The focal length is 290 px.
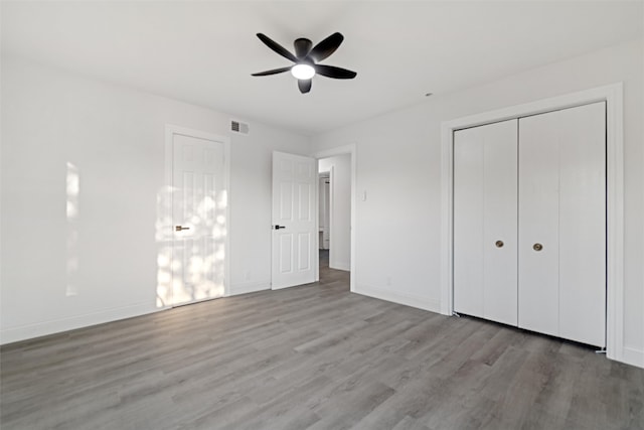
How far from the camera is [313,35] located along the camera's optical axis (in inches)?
93.5

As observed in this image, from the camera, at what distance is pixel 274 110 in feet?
13.4

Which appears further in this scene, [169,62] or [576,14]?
[169,62]

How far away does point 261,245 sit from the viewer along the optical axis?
15.3 ft

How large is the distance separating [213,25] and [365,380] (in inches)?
115

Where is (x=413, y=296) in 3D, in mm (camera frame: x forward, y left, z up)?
(3869, -1208, -1082)

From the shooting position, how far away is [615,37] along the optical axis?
241cm

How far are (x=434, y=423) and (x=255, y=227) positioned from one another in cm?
353

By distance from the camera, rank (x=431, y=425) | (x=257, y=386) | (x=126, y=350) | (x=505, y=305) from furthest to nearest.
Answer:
(x=505, y=305)
(x=126, y=350)
(x=257, y=386)
(x=431, y=425)

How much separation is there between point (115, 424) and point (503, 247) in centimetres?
362

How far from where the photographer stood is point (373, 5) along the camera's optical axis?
2.05 meters

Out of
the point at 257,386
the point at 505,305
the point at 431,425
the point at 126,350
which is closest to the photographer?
the point at 431,425

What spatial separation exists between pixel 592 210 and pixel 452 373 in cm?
197

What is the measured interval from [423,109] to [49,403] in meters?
4.43

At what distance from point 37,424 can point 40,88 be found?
2958 mm

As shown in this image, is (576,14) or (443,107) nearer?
(576,14)

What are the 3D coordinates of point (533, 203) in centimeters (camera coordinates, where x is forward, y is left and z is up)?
(297, -216, 11)

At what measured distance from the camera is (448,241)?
3537 millimetres

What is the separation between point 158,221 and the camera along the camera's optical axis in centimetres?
362

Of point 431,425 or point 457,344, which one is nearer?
point 431,425

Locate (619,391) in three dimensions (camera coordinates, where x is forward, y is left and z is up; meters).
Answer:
(2.02, -2.06, -1.22)

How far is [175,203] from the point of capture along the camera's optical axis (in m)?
3.77

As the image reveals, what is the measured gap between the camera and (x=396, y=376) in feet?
7.22
